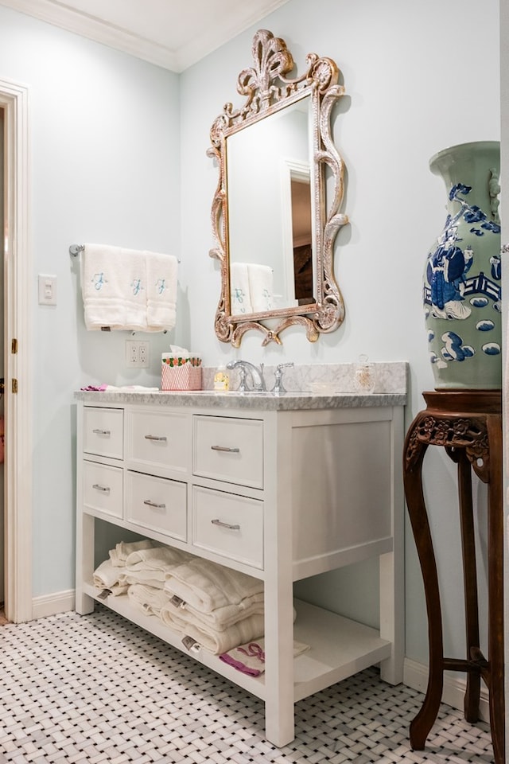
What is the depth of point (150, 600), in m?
2.094
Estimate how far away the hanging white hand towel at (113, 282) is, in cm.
253.9
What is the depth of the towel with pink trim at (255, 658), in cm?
170.9
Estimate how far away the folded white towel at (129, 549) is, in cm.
236.7
